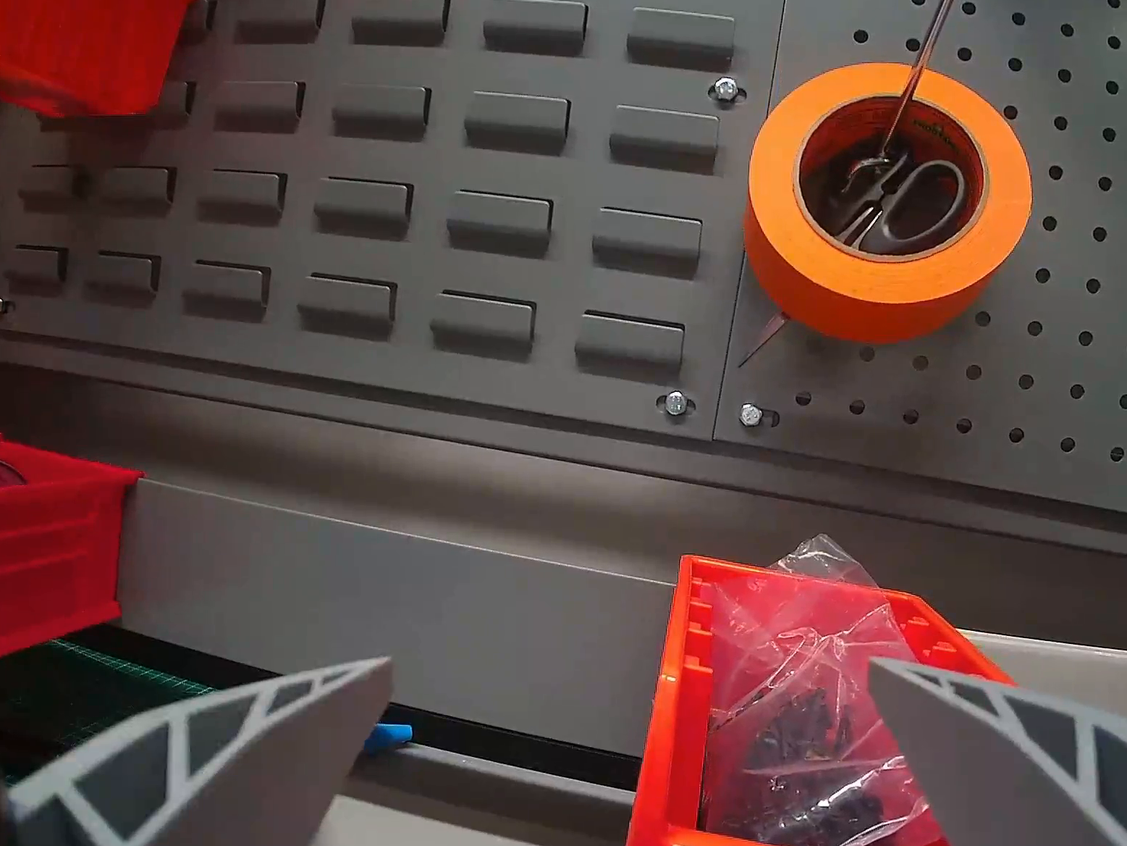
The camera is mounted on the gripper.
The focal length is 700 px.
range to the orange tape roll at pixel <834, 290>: 26 cm
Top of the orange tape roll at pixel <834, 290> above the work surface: 38 cm
